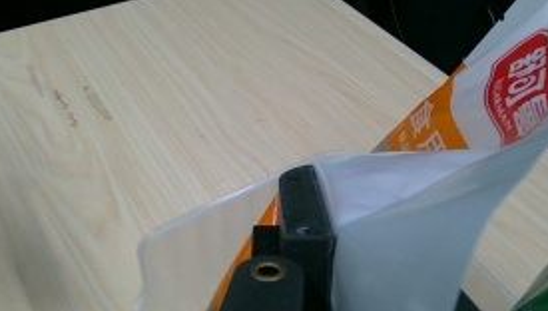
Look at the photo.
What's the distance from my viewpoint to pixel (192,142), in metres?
Roughly 0.352 metres
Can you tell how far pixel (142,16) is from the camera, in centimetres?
Roughly 46.7 centimetres
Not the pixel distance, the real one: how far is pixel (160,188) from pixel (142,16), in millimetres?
Roughly 234 millimetres
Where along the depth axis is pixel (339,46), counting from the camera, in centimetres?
Roughly 45.8 centimetres
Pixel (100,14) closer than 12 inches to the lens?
No
